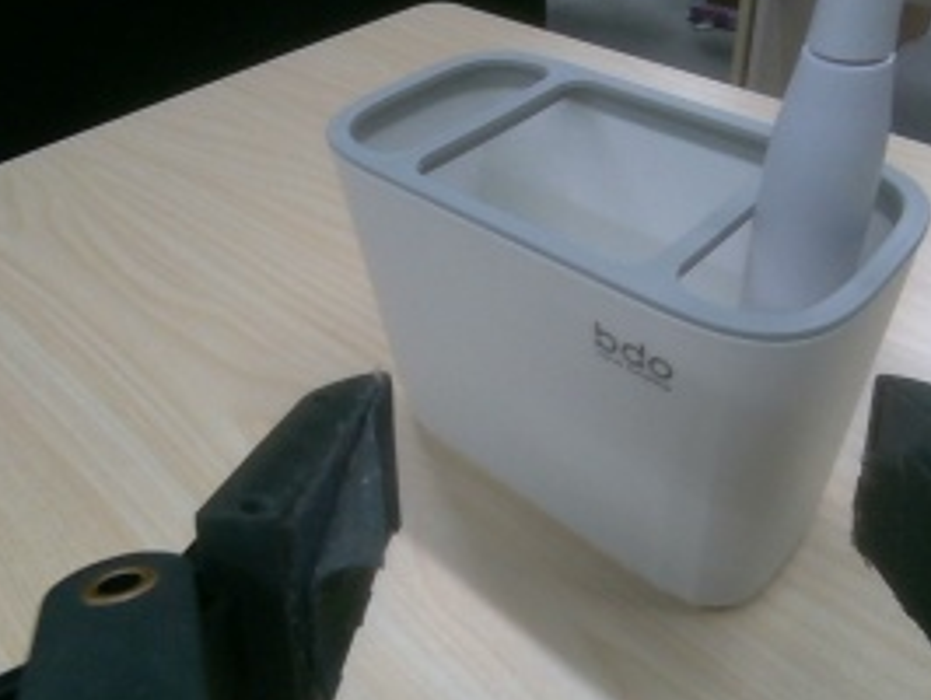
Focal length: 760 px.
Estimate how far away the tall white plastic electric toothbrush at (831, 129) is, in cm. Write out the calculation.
True size: about 2.1 cm
Opposite edges: (777, 119), (886, 140)
Size in pixels = sqrt((886 - 777)^2 + (140 - 119)^2) = 111 px
Depth = focal length * true size / size in pixels = 760 * 2.1 / 111 = 14.4 cm
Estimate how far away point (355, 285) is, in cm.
34.1
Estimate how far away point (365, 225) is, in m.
0.211
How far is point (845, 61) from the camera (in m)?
0.136
